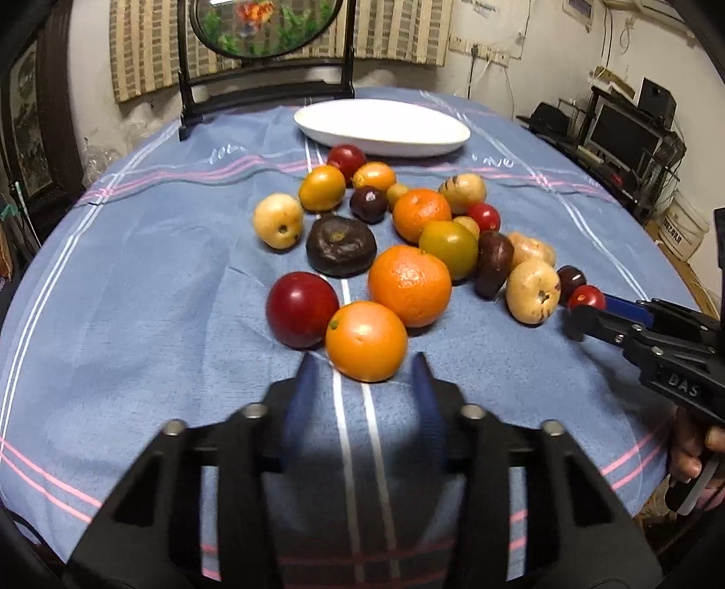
Which lies at a shorter distance from the camera: the point at <258, 388> or the point at <554, 323>?
point at <258, 388>
Would the point at <561, 316> be farther from the viewpoint than the point at <559, 427>? Return a boolean.
true
Which of these is closer to the viewer: the point at <271, 365> or the point at <165, 178>?
point at <271, 365>
